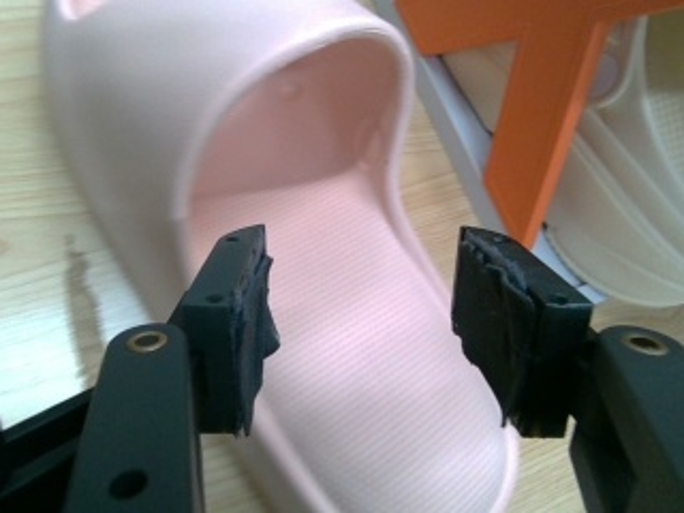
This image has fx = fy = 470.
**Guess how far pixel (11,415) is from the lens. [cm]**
roughly 13.2 centimetres

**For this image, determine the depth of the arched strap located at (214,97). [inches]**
roughly 4.4 inches

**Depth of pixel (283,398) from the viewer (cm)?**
roughly 16.1 centimetres

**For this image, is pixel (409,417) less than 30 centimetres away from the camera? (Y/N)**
Y

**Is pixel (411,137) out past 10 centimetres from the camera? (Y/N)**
Y

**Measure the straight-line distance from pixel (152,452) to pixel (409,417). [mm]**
roughly 137 millimetres

